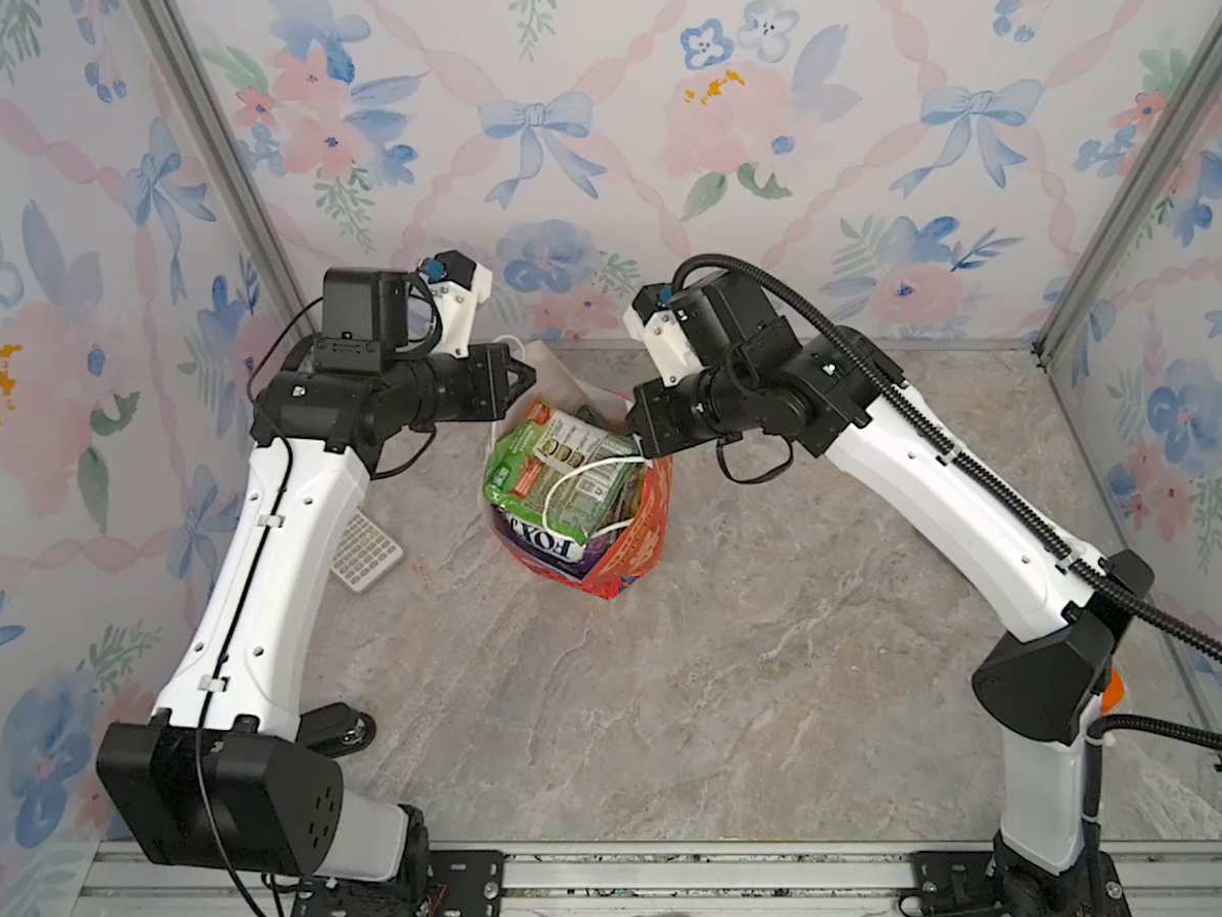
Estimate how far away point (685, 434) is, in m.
0.666
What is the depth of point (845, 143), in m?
1.009
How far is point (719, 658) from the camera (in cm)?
90.8
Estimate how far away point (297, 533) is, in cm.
46.7
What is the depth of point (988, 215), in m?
1.092
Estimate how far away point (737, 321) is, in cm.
55.6
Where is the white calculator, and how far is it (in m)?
(366, 552), 0.982 m
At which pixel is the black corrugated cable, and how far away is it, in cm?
(890, 361), 53.5 cm
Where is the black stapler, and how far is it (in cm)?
(336, 729), 80.6 cm
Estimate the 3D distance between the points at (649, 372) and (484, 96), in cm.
45.4
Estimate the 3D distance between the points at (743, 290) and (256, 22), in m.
0.712
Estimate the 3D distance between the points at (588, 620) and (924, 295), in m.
0.718
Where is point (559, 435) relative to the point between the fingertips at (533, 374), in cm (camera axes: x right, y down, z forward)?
2.3, 6.0, 3.6
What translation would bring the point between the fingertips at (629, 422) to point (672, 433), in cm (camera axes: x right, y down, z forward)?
3.8, 0.9, -9.5
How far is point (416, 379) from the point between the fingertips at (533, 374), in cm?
15.6
